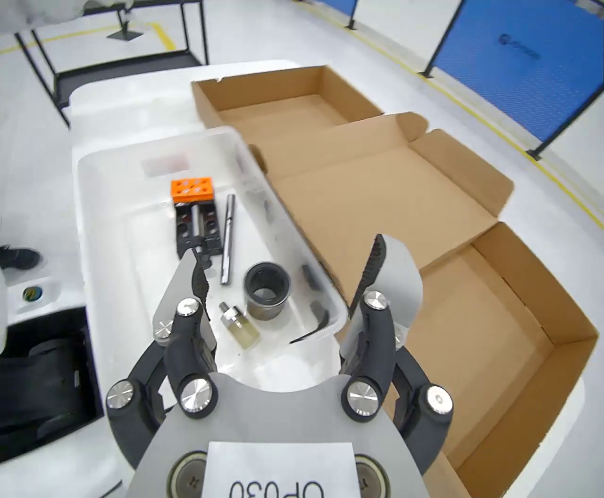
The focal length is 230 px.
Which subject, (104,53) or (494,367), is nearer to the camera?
(494,367)

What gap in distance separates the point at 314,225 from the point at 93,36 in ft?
9.158

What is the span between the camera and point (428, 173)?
385 millimetres

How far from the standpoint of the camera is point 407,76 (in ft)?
7.341

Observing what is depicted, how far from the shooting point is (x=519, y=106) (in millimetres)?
1810

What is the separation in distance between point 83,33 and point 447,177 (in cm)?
302.1

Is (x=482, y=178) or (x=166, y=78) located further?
(x=166, y=78)

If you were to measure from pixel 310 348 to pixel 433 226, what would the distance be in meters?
0.241

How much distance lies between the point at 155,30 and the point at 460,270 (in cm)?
283.3

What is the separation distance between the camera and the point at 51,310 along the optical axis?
52.2cm

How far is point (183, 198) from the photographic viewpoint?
310mm

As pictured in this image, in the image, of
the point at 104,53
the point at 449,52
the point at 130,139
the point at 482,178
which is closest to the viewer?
the point at 482,178

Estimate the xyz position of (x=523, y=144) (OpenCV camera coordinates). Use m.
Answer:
(2.166, -0.868, 1.875)

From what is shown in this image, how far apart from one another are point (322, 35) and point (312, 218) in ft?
10.439

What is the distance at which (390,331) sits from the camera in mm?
76

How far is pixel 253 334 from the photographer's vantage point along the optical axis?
0.257 m

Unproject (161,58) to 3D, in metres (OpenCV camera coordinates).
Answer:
(-0.680, -0.957, 1.150)

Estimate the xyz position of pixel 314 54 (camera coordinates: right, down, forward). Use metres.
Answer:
(0.253, -1.852, 2.197)

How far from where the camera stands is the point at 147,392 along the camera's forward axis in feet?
0.241

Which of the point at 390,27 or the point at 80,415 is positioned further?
the point at 390,27

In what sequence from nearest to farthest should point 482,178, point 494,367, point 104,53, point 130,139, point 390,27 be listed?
point 494,367, point 482,178, point 130,139, point 104,53, point 390,27

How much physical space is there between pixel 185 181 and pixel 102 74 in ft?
4.143

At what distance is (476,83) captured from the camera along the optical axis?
6.650 ft
